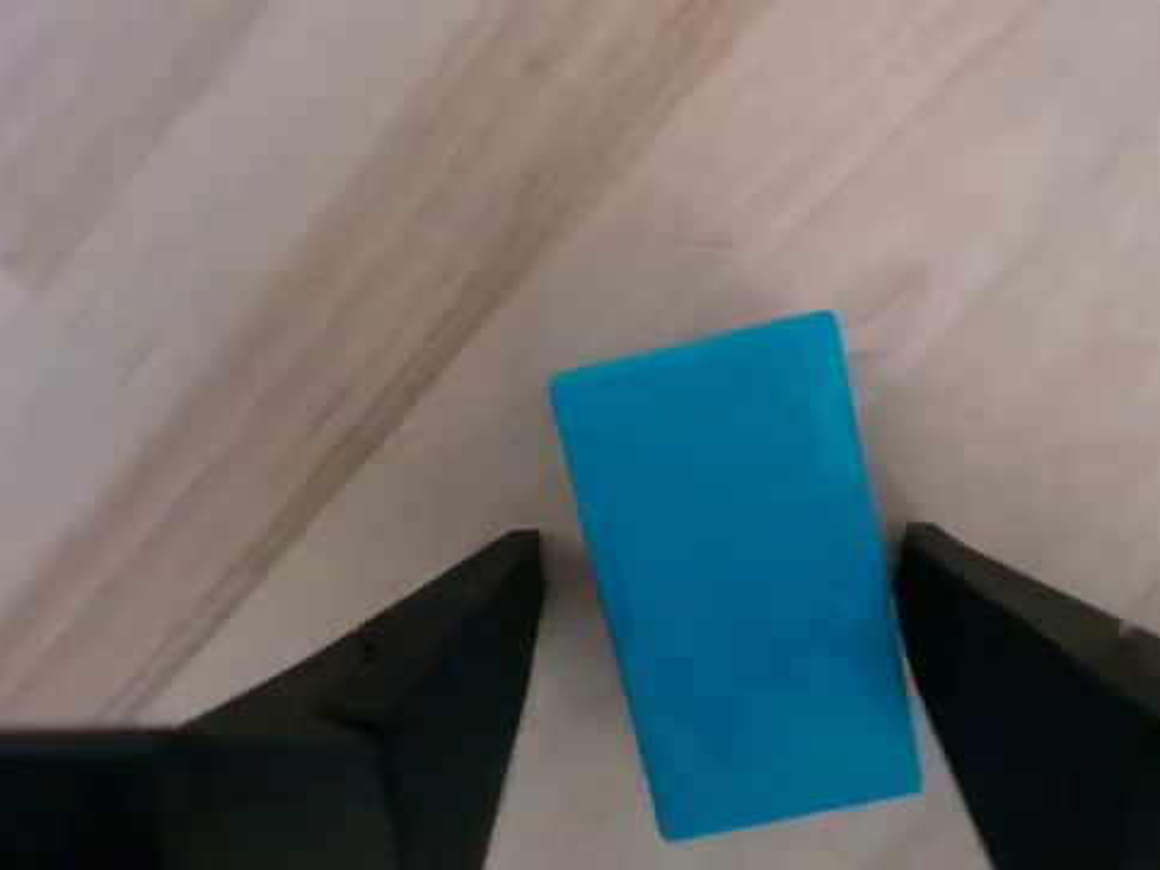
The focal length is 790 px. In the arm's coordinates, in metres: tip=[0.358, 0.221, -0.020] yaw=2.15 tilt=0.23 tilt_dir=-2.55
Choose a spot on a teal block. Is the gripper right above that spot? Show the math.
Teal block: at (726, 569)
Where the gripper would land: (727, 563)
Error right in the image ≈ -0.003 m
Error up in the image ≈ 0.007 m
Image right, in the arm's axes = (cos(yaw), sin(yaw)) = (cos(2.15), sin(2.15)) = (-0.547, 0.837)
Image up, in the arm's axes = (-sin(yaw), cos(yaw)) = (-0.837, -0.547)
Move = error right * image right + error up * image up = -0.003 * (-0.547, 0.837) + 0.007 * (-0.837, -0.547) = (-0.004, -0.006) m
Goal = tip + move = (0.358, 0.221) + (-0.004, -0.006) = (0.354, 0.215) m
Length of the move = sqrt((-0.004)^2 + (-0.006)^2) = 0.007 m
Lined up (within 0.02 m)? 0.007 < 0.02, so yes
